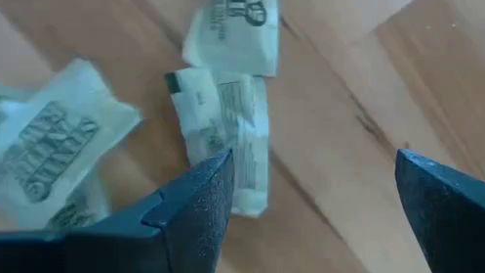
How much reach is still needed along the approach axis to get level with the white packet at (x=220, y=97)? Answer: 1.1 centimeters
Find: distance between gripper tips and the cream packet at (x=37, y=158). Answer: 9.5 centimeters
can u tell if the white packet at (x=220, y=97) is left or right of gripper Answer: left
